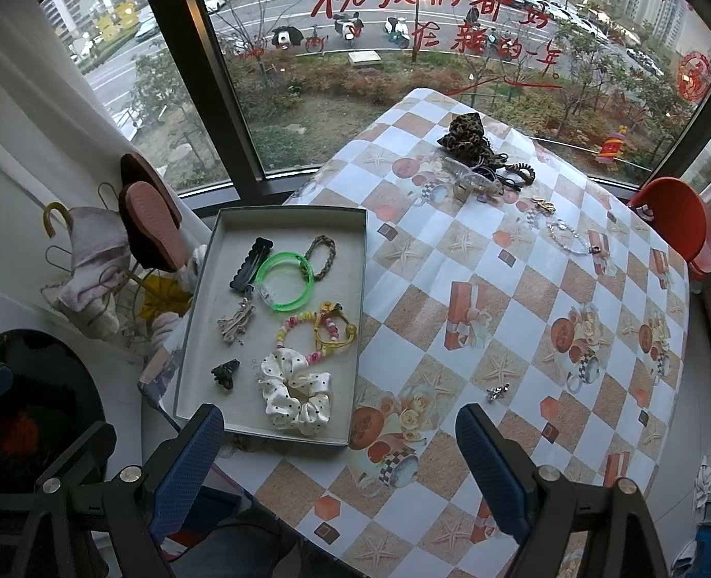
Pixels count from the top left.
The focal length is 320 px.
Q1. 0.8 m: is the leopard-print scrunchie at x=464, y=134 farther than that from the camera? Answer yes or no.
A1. No

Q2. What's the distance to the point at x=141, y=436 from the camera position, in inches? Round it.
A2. ~32 in

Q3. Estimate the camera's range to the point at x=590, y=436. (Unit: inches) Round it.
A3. ~12 in

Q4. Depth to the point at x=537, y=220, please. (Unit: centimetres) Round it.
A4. ~45 cm

